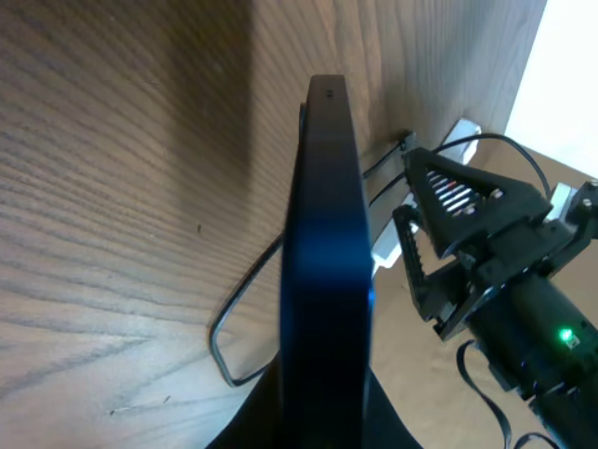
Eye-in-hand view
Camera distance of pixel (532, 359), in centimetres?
From the lens, pixel (532, 359) is about 20.5 cm away.
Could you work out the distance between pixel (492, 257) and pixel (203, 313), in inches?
Measured point to point, pixel (492, 257) and pixel (203, 313) are 6.8 in apart.
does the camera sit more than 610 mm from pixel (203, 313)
no
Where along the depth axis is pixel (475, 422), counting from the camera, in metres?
Pixel (475, 422) appears at a camera distance of 0.768 m.
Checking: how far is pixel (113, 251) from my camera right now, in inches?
Pixel (113, 251) lies at roughly 6.6 in from the camera.
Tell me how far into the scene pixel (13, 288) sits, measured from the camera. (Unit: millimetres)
Along the camera's viewing axis, pixel (13, 288) is 141 mm out.
